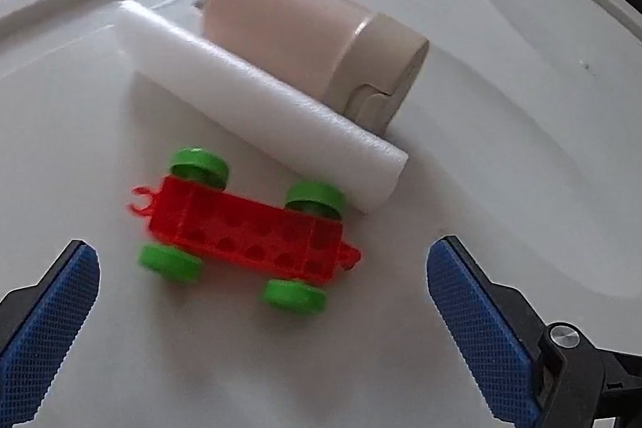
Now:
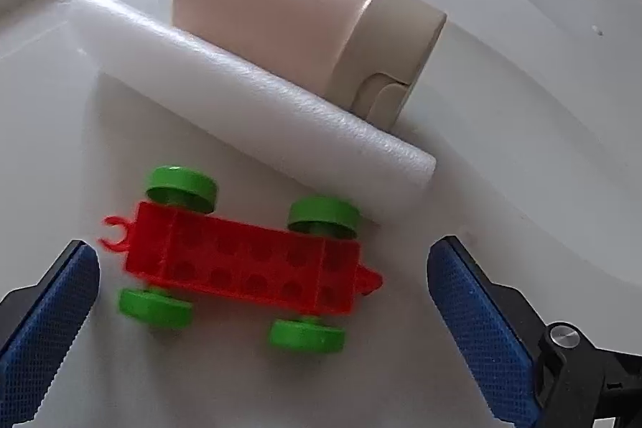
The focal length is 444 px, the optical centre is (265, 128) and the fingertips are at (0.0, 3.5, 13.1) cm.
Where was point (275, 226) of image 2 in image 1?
[275, 204]
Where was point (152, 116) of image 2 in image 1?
[178, 110]
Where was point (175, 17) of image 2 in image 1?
[204, 30]
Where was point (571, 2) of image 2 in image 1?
[562, 37]
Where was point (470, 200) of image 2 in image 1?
[444, 199]
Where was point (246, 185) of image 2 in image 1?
[252, 169]
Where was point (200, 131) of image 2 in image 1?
[217, 124]
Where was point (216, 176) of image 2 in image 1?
[228, 159]
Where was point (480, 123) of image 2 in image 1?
[459, 135]
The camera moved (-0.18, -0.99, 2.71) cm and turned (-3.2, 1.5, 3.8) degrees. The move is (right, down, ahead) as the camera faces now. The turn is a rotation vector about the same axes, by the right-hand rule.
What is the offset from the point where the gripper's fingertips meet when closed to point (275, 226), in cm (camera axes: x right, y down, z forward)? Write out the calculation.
Match in image 1: (275, 204)
Lens distortion: small
Corrected for the turn = (275, 204) rotated by (3.2, -1.5, -3.8) degrees = (268, 178)
Parallax in y = 178 - 226 = -48 px
Pixels from centre = 178 - 128 = 50 px
Depth = (focal length * move down - pixels from centre * move ahead) / parallax = (444 * (-0.99) - 50 * 2.71) / (-48) = (-439.56 - 135.5) / (-48) = -575.06 / (-48) = 12.0 cm
Right of the camera = (x - centre x) * depth / focal length = (275 - 265) * 12.0 / 444 = 0.3 cm
Down from the camera = (y - centre y) * depth / focal length = (226 - 128) * 12.0 / 444 = 2.6 cm
From the fingertips = (right, down, depth) - fingertips = (0.3, 2.6, 12.0) - (0.0, 3.5, 13.1) = (0.3, -0.9, -1.1) cm
Between the fingers? maybe
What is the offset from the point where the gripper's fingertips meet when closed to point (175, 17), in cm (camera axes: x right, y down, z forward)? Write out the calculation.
Match in image 1: (204, 30)
Lens distortion: small
Corrected for the turn = (204, 30) rotated by (3.2, -1.5, -3.8) degrees = (184, 8)
Parallax in x = 184 - 175 = 9 px, too small to triangulate
Estimated depth ≈ 13.8 cm
Right of the camera ≈ -2.9 cm
Down from the camera ≈ -3.6 cm
From the fingertips = (right, down, depth) - fingertips = (-2.9, -3.6, 13.8) - (0.0, 3.5, 13.1) = (-2.9, -7.1, 0.7) cm
Between the fingers? no
